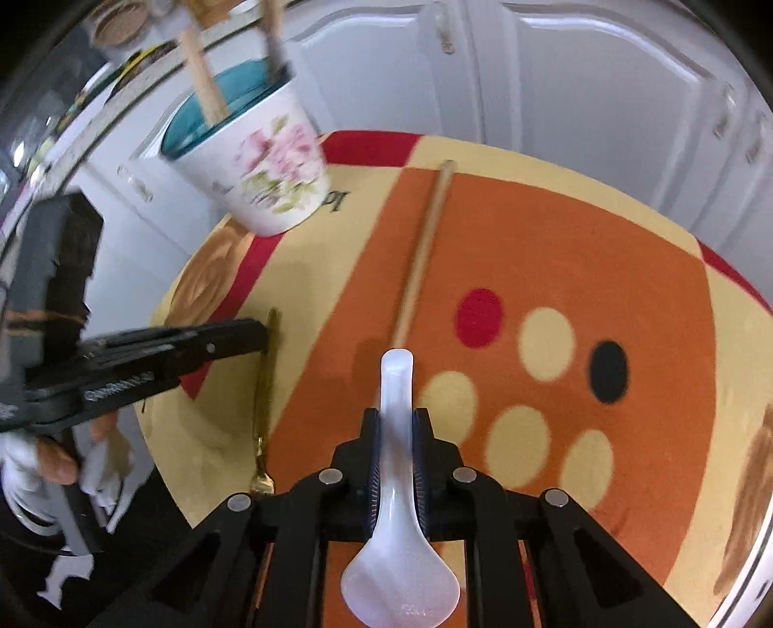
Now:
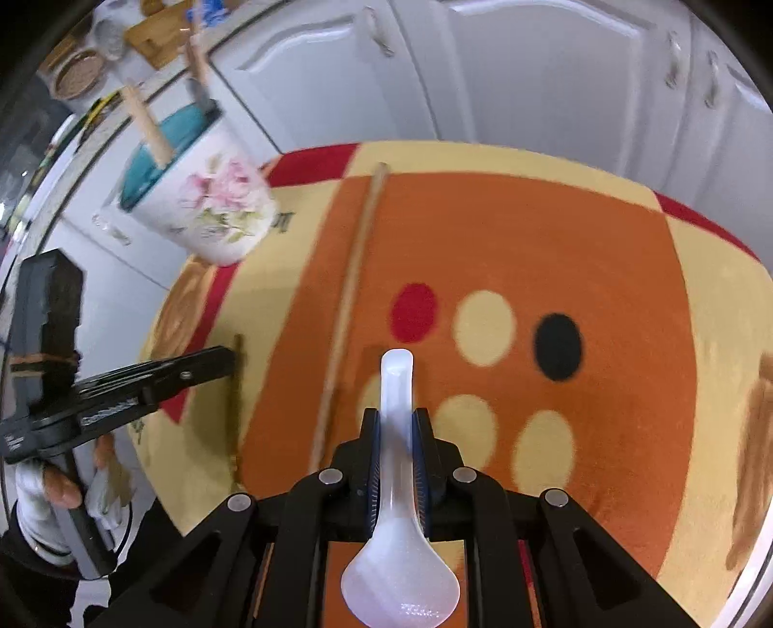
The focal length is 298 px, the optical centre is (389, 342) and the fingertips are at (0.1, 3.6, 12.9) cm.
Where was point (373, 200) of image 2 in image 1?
[440, 196]
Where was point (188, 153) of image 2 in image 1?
[253, 109]
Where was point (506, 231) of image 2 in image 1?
[570, 253]
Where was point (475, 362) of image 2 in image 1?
[536, 376]
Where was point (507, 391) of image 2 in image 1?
[561, 408]
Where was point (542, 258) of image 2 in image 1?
[601, 285]
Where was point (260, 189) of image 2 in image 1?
[317, 162]
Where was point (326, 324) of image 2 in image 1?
[382, 316]
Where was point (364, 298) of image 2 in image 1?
[427, 295]
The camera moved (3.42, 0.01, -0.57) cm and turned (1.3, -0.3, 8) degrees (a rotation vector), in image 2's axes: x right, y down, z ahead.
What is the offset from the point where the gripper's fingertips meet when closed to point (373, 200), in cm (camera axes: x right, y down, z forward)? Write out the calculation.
Same point in image 1: (440, 196)
Lens distortion: too large to triangulate
Estimated depth ≈ 20.4 cm
Right of the camera ≈ -1.2 cm
Down from the camera ≈ -10.6 cm
From the fingertips = (right, down, depth) − fingertips = (-1.2, -10.6, 20.4) − (0.1, 3.6, 12.9) = (-1.3, -14.2, 7.5) cm
Would the fingertips close on that exact spot? no
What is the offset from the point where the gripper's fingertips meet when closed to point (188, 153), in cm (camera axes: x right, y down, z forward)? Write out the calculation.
Same point in image 1: (253, 109)
Lens distortion: too large to triangulate
Estimated depth ≈ 13.7 cm
Right of the camera ≈ -13.7 cm
Down from the camera ≈ -12.9 cm
From the fingertips = (right, down, depth) − fingertips = (-13.7, -12.9, 13.7) − (0.1, 3.6, 12.9) = (-13.8, -16.5, 0.8) cm
Would the fingertips close on that exact spot? no
